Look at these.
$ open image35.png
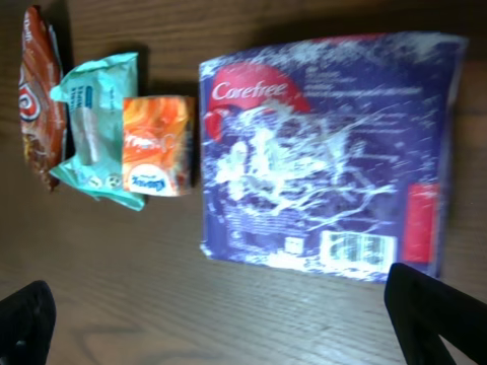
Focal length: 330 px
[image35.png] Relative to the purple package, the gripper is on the left.
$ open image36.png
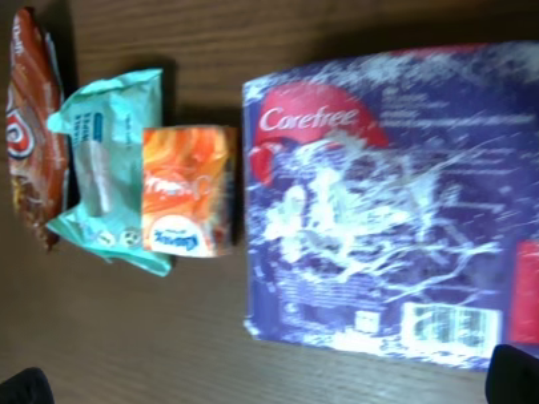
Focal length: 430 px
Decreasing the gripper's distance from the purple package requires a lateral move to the right.
